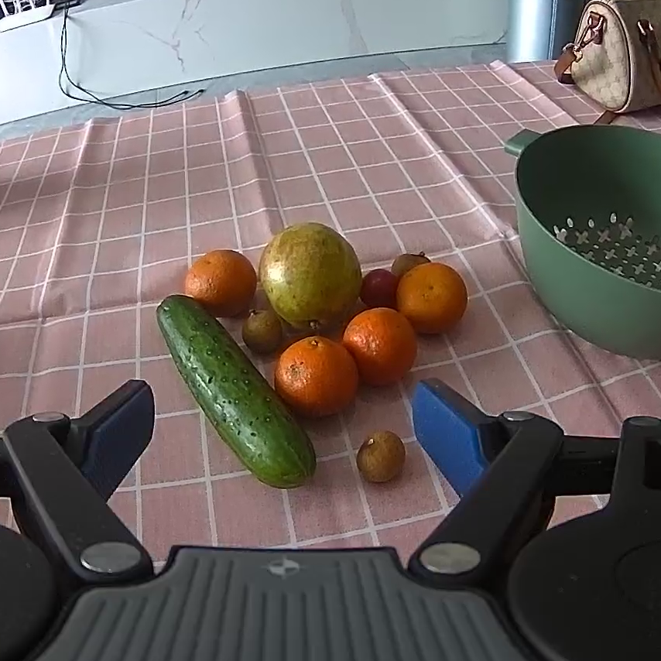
<question>Would a leftward swipe starting at the red plum, as seen by the camera, head toward the green colander?</question>
<answer>no</answer>
<question>Suppose a lens blur is added that grows stronger with distance from the camera. Which of the beige handbag or the large green-yellow fruit at [309, 272] would be less blurred?</question>
<answer>the large green-yellow fruit</answer>
<question>Suppose the robot spins its wrist half a turn around the camera's viewing axis. Would the beige handbag then appear right or left of the large green-yellow fruit at [309, 272]?</question>
<answer>left</answer>
<question>If you number the objects in this photo along a horizontal line so that the large green-yellow fruit at [309, 272] gets a smaller number than the beige handbag, do you start counting from the left or right?</question>
<answer>left</answer>
<question>Suppose the red plum is moved to where the cucumber now sits. Which way does it go in the image, left or right?</question>
<answer>left</answer>
<question>Which vertical line of a 3x3 composition grid lies closer to the green colander: left or right?</question>
<answer>right</answer>
